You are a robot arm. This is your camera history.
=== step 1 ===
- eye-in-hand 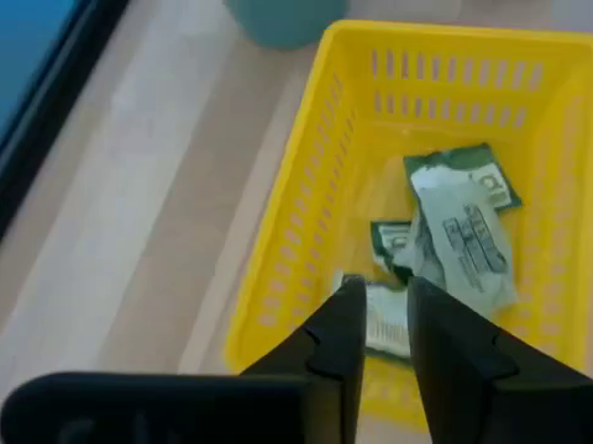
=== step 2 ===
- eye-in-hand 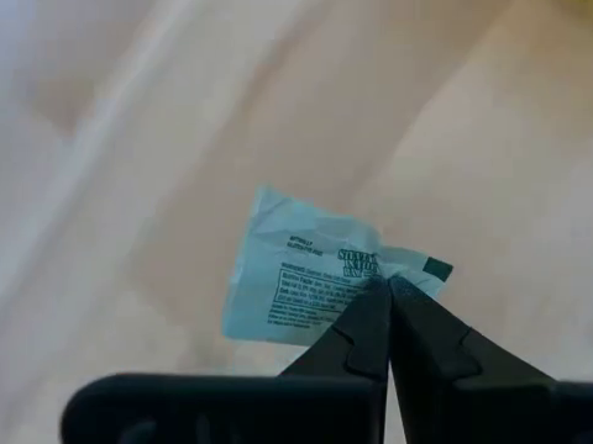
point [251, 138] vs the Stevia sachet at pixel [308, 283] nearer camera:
the Stevia sachet at pixel [308, 283]
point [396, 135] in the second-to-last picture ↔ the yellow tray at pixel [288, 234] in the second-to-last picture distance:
3.6 inches
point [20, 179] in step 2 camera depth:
6.0 inches
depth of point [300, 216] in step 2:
4.5 inches
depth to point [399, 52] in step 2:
5.1 inches
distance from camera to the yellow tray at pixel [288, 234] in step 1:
6.3 inches
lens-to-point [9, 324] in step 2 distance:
6.0 inches
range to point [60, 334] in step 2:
5.8 inches
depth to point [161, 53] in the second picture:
5.7 inches
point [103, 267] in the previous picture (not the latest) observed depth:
9.0 inches
